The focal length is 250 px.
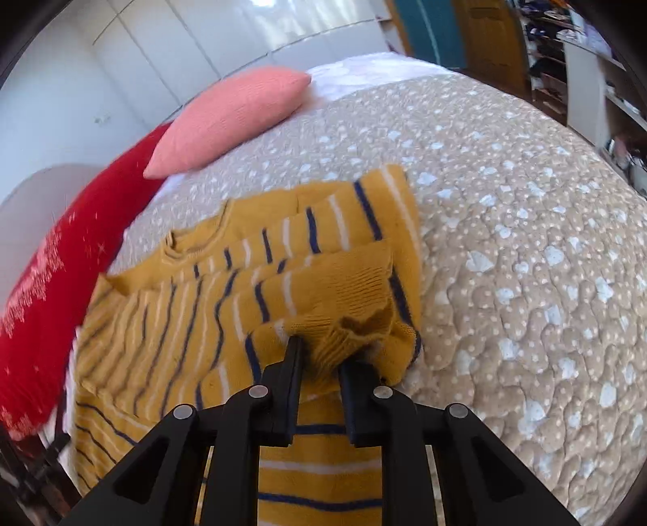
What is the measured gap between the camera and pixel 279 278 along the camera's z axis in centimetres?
15.5

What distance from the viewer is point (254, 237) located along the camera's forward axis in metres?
0.207

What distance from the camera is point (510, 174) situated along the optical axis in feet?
0.492

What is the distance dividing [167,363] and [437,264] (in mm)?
221

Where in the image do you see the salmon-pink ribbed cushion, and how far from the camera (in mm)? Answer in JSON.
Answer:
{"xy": [231, 121], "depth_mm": 392}

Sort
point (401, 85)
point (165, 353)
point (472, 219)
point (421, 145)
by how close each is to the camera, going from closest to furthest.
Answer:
point (472, 219) < point (165, 353) < point (421, 145) < point (401, 85)

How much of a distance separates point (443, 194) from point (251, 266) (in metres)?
0.162

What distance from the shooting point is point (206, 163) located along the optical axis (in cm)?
46.9

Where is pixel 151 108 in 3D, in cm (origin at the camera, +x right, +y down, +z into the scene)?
(-148.2, -150.6, 142.6)

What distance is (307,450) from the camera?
10.3 centimetres

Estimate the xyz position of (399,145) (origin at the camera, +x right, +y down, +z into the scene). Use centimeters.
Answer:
(8.6, -14.2, 22.9)

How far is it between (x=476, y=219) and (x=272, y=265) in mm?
151

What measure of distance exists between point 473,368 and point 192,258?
10.55 inches

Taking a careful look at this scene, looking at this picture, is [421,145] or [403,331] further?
[421,145]

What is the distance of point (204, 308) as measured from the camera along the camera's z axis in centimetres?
18.9

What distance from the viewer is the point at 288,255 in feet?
0.576

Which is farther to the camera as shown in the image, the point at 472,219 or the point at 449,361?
the point at 472,219

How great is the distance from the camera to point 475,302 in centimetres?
11.9
